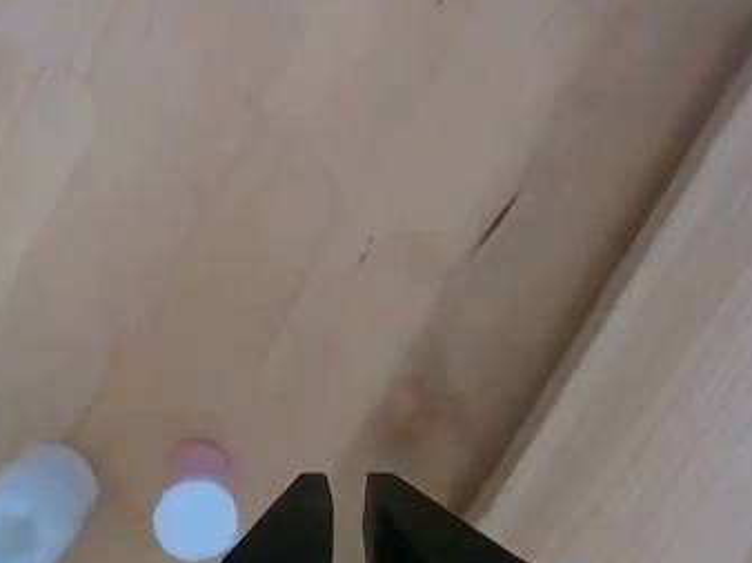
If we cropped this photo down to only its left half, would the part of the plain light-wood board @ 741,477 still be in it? no
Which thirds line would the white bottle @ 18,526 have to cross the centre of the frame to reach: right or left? right
